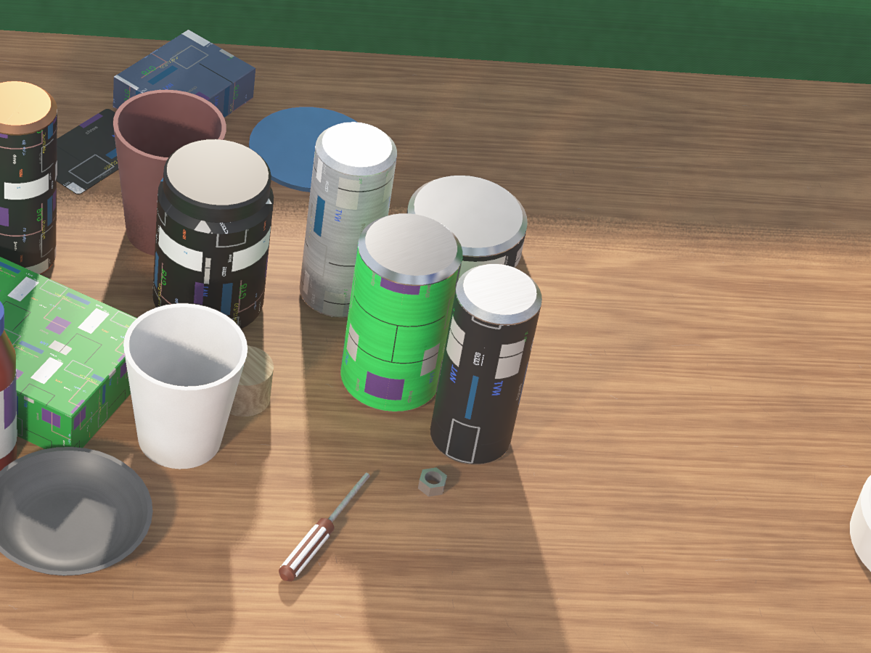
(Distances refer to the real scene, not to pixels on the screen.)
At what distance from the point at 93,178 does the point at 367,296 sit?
29.0 centimetres

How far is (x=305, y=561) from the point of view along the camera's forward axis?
1297mm

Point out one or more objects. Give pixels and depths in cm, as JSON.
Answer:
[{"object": "jar", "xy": [213, 229], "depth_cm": 136.7}, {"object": "screwdriver", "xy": [315, 538], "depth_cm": 130.7}]

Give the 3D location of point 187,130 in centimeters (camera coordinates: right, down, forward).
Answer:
(-17.1, -13.5, 148.1)

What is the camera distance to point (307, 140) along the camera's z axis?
62.68 inches

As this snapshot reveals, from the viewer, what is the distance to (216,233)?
4.486 feet

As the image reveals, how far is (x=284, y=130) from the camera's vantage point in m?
1.597

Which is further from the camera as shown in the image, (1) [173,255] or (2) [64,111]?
(2) [64,111]

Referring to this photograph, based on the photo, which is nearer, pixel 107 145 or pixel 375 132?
pixel 375 132

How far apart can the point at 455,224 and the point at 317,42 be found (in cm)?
49.4

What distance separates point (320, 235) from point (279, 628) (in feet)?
0.923

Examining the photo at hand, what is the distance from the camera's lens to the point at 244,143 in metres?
1.587

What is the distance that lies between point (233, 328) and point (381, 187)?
0.465 feet

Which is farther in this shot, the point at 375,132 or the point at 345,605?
the point at 375,132

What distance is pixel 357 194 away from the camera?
138.5 cm

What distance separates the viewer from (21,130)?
136.1 centimetres

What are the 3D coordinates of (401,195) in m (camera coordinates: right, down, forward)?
(-0.025, -0.095, 1.567)

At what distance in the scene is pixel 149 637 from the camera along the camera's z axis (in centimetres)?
125.2
